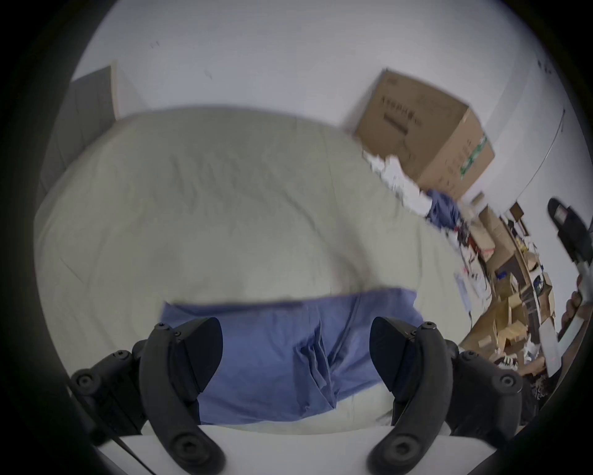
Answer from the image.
depth of the surface at (170,243) (metres) ... 0.244
the surface at (450,244) vs the surface at (370,139) farther ... surface at (370,139)
range to the surface at (191,254) (metres) ... 0.248
range the surface at (450,244) to the surface at (191,254) (metres) ... 0.872
the surface at (193,150) depth (from camera) (metres) ... 0.400
Euclidean the surface at (330,211)–the surface at (370,139) (metres) ... 0.756
measured distance the surface at (156,280) to the surface at (193,150) (metres) ... 0.375
camera-to-surface at (156,280) distance (metres) ... 0.205
